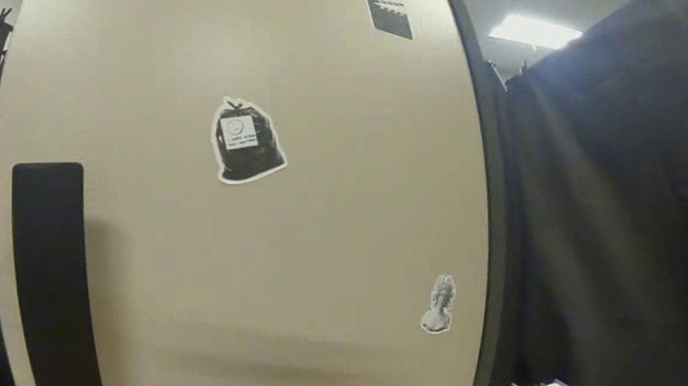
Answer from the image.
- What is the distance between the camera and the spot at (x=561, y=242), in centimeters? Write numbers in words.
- One hundred six centimetres.
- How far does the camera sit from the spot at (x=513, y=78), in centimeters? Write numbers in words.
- One hundred forty-two centimetres.
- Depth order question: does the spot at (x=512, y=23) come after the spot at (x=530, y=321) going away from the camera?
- Yep.
